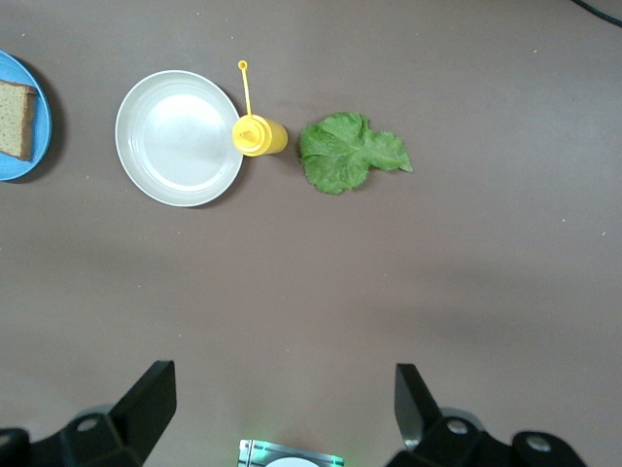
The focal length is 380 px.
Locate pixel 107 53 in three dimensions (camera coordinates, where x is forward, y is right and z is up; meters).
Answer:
(0.564, -0.312, 0.275)

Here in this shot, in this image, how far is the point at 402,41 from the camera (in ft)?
1.75

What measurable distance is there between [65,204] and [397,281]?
564 mm

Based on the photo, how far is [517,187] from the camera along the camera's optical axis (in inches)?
22.25

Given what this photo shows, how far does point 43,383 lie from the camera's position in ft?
2.30

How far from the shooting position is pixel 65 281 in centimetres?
65.2

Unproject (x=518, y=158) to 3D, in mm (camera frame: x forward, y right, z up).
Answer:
(556, 305, 114)

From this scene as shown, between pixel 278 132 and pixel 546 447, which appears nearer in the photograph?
pixel 546 447

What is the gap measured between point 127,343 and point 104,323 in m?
0.06

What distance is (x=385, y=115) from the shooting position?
1.827 ft

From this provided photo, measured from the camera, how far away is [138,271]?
0.64 meters

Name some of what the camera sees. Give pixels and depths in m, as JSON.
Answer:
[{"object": "table", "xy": [282, 399], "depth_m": 0.672}]

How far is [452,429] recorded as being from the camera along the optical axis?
0.336 ft

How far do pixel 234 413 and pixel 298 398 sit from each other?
0.12 m

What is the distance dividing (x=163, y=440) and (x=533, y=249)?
0.74 metres

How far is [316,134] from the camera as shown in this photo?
0.56 meters

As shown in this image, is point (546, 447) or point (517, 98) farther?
point (517, 98)
